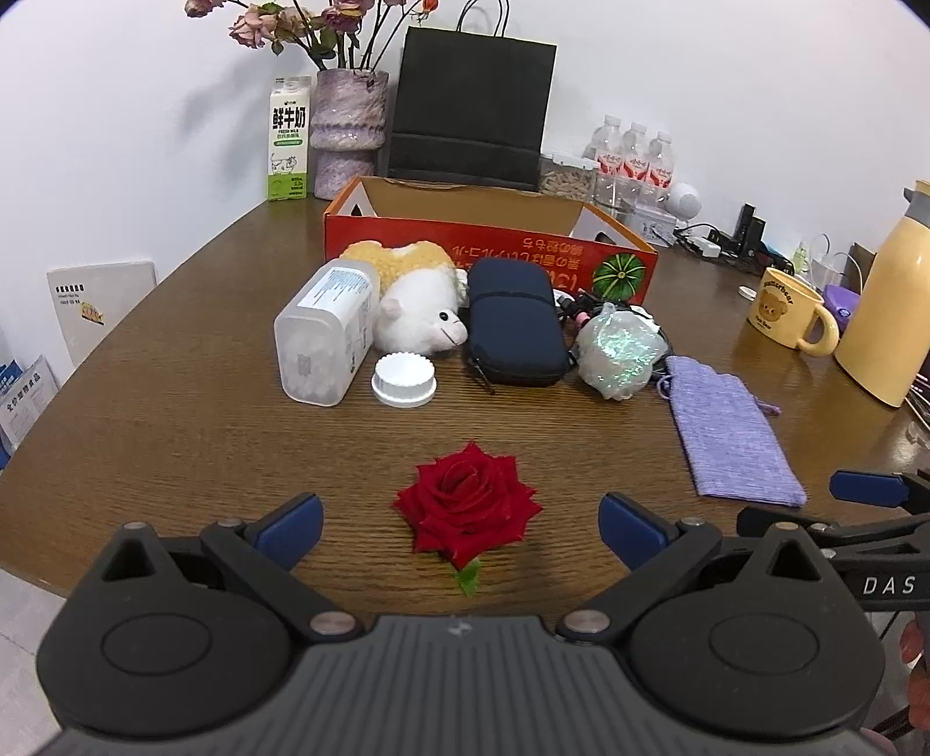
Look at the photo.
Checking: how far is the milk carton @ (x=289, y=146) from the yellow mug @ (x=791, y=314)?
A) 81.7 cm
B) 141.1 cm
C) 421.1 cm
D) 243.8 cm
A) 81.7 cm
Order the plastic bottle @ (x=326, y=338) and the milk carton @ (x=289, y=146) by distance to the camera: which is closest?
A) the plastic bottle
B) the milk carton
A) the plastic bottle
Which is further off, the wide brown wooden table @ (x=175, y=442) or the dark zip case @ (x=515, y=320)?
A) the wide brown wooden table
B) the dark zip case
B) the dark zip case
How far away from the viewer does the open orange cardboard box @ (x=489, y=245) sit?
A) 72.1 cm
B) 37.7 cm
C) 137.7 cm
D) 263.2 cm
B) 37.7 cm
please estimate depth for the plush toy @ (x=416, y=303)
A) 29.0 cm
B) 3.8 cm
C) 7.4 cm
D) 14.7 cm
A) 29.0 cm
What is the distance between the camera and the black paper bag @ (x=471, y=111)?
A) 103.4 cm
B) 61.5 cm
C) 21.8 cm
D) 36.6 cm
B) 61.5 cm
